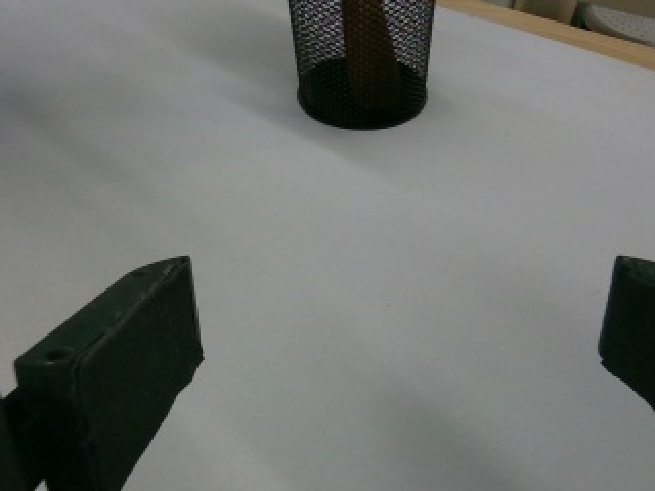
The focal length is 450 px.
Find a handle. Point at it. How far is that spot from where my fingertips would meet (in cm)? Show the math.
Where the fingertips would meet: at (394, 271), depth ≈ 11.2 cm
Handle: at (371, 50), depth ≈ 23.1 cm
Forward = object depth - fingertip depth = 23.1 - 11.2 = 11.9 cm
Right of the fingertips ≈ -0.3 cm
Down from the fingertips ≈ -10.8 cm
Distance = √(forward² + right² + down²) = √(11.9² + (-0.3)² + (-10.8)²) = 16.1 cm
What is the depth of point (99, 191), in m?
0.22
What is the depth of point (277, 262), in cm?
19.4
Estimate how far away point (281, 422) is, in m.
0.15
